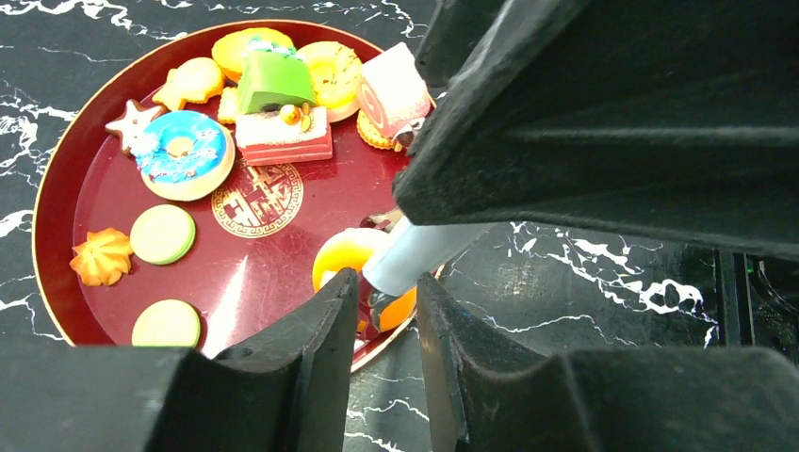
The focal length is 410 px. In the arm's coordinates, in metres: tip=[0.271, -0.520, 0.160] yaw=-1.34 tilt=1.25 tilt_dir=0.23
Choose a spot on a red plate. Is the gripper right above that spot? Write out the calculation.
Red plate: pixel (239, 277)
Spot straight below the gripper: (385, 278)
Error right in the image ≈ -0.107 m
Error up in the image ≈ 0.036 m
Image right, in the arm's axes = (cos(yaw), sin(yaw)) = (cos(-1.34), sin(-1.34)) = (0.229, -0.973)
Image up, in the arm's axes = (-sin(yaw), cos(yaw)) = (0.973, 0.229)
Move = error right * image right + error up * image up = -0.107 * (0.229, -0.973) + 0.036 * (0.973, 0.229) = (0.011, 0.112) m
New position = tip + move = (0.271, -0.520) + (0.011, 0.112) = (0.282, -0.408) m
Length of the move = sqrt(0.011^2 + 0.112^2) = 0.113 m
Lined up (within 0.02 m)? 0.113 >= 0.02, so no
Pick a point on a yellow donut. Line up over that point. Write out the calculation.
Yellow donut: pixel (334, 63)
Spot straight below the gripper: (385, 278)
Error right in the image ≈ -0.043 m
Error up in the image ≈ 0.197 m
Image right, in the arm's axes = (cos(yaw), sin(yaw)) = (cos(-1.34), sin(-1.34)) = (0.229, -0.973)
Image up, in the arm's axes = (-sin(yaw), cos(yaw)) = (0.973, 0.229)
Move = error right * image right + error up * image up = -0.043 * (0.229, -0.973) + 0.197 * (0.973, 0.229) = (0.182, 0.087) m
New position = tip + move = (0.271, -0.520) + (0.182, 0.087) = (0.453, -0.433) m
Length of the move = sqrt(0.182^2 + 0.087^2) = 0.202 m
Lined up already (within 0.02 m)? 0.202 >= 0.02, so no
